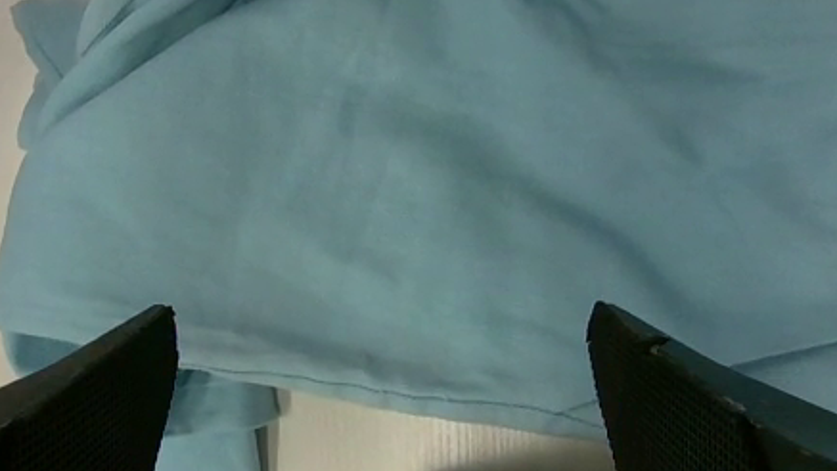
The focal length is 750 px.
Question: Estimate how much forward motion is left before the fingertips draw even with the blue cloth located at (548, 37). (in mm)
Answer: Estimated 214 mm.

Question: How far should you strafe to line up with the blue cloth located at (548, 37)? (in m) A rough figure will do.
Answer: Around 0.08 m right.

